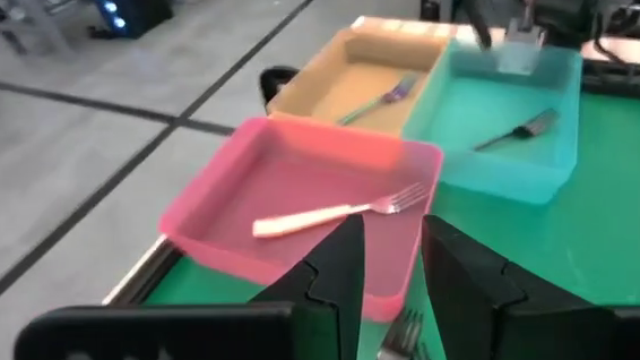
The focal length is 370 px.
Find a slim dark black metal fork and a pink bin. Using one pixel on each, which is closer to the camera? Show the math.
Slim dark black metal fork: pixel (404, 326), depth ≈ 33.1 cm
Pink bin: pixel (293, 165), depth ≈ 49.3 cm
Comparison: 33.1 < 49.3
Closer: slim dark black metal fork
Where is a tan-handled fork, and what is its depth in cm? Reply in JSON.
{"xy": [280, 225], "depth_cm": 41.1}
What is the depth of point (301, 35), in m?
2.639
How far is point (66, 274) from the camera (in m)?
1.407
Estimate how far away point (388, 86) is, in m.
0.611
